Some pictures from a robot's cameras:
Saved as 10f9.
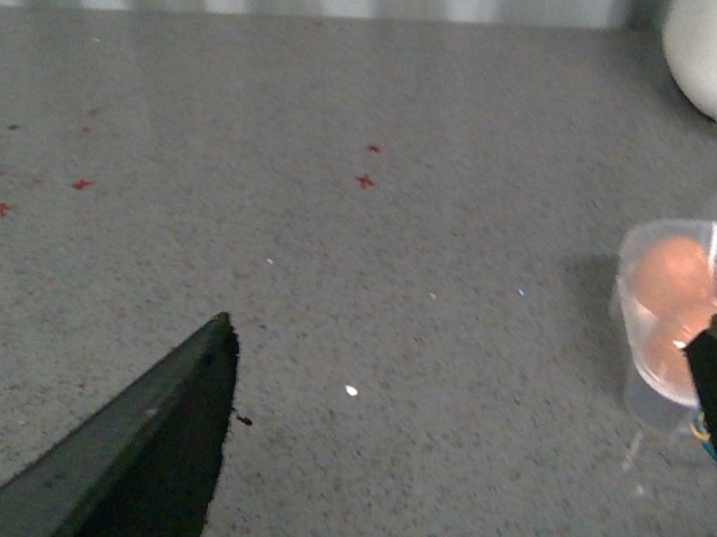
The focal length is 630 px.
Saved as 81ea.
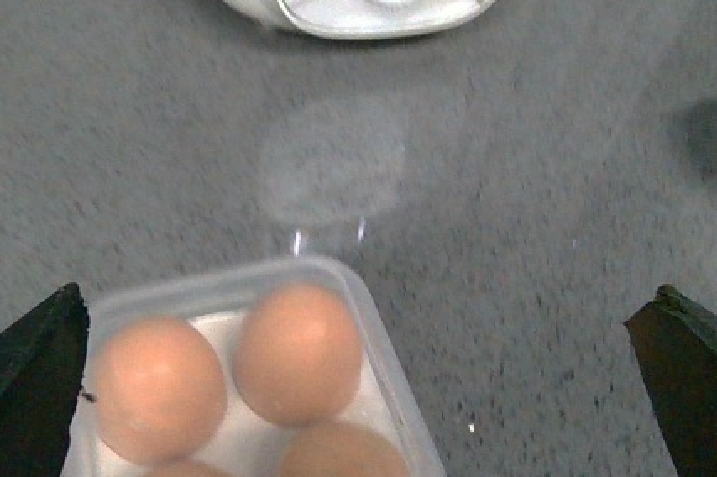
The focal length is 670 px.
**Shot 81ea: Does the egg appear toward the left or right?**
left

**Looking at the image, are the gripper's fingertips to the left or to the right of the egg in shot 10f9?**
left

